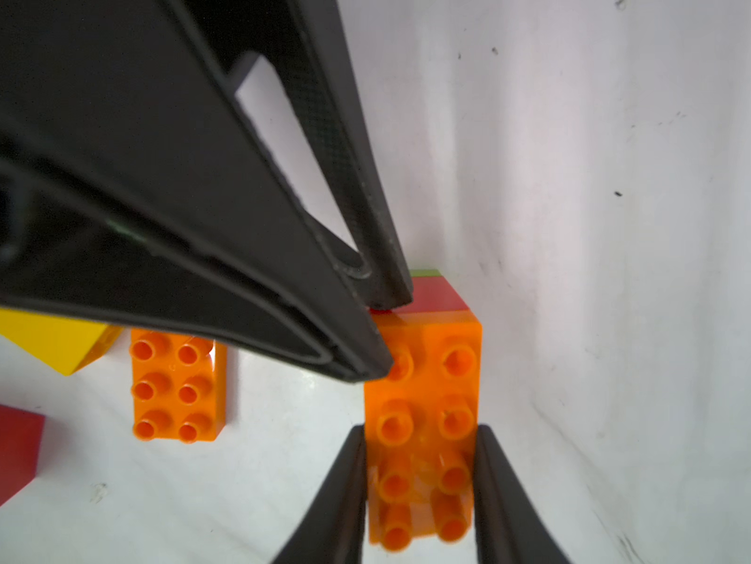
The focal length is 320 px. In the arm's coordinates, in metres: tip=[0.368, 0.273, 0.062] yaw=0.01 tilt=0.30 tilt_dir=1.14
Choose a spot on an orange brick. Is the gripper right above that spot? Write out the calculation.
Orange brick: pixel (425, 391)
Where the gripper would land: (420, 450)
Offset right in the image ≈ -0.001 m
Offset up in the image ≈ 0.024 m
Image right, in the arm's axes = (cos(yaw), sin(yaw)) = (cos(0.01), sin(0.01)) = (1.000, 0.010)
Image up, in the arm's axes = (-sin(yaw), cos(yaw)) = (-0.010, 1.000)
Move = offset right × image right + offset up × image up = -0.001 × (1.000, 0.010) + 0.024 × (-0.010, 1.000) = (-0.001, 0.024) m
Target = tip + move = (0.368, 0.273) + (-0.001, 0.024) = (0.367, 0.297) m
Distance to move = √((-0.001)² + 0.024²) = 0.024 m
Lined up (within 0.02 m)? 0.024 ≥ 0.02, so no
